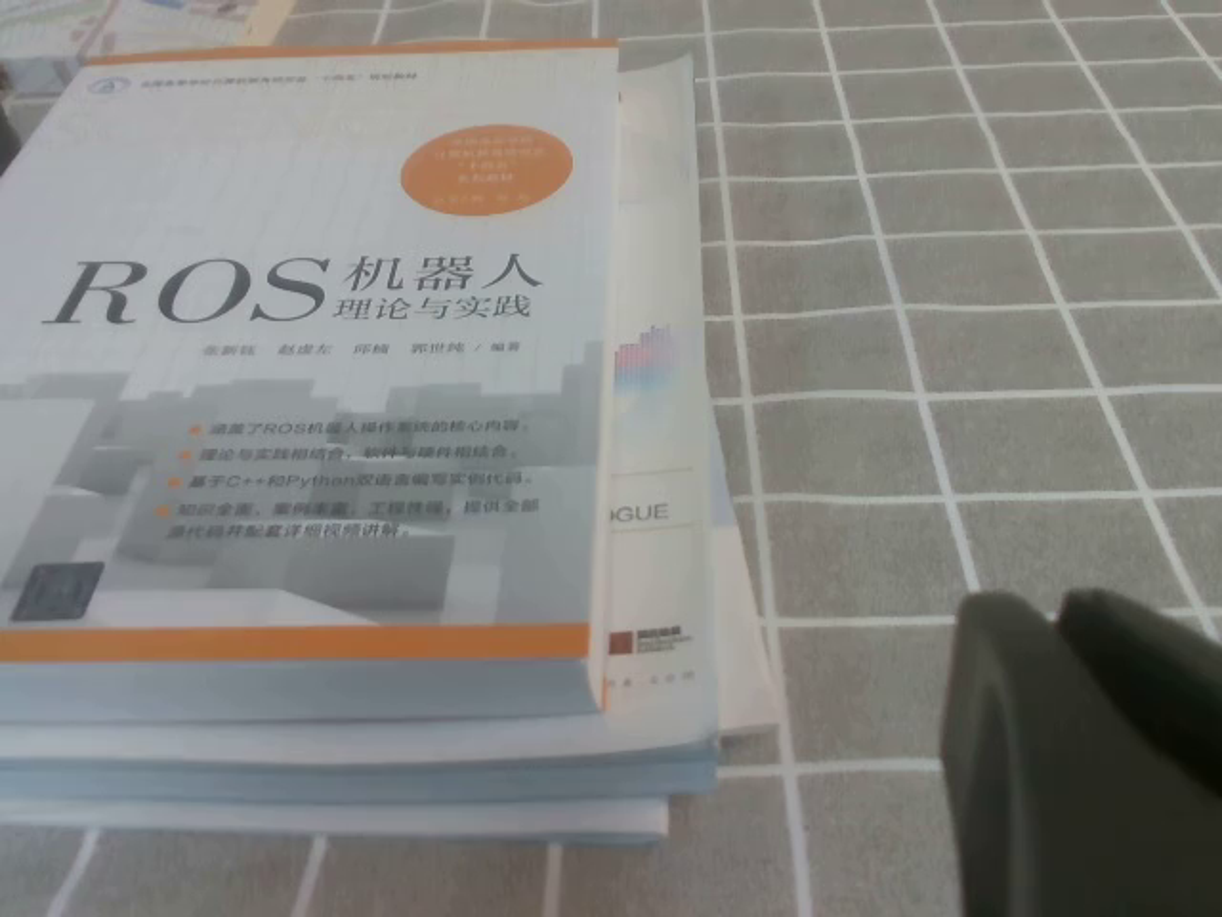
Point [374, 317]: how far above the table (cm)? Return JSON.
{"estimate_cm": 3.9}
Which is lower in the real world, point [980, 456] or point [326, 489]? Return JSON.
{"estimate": "point [980, 456]"}
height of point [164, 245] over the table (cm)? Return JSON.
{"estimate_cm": 3.9}
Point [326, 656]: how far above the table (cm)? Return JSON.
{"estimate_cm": 3.7}
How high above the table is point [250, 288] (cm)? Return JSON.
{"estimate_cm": 3.9}
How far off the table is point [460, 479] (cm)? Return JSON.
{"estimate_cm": 3.8}
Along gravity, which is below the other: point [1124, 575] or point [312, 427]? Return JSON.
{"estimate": "point [1124, 575]"}
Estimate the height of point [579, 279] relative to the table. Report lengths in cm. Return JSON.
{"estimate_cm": 3.8}
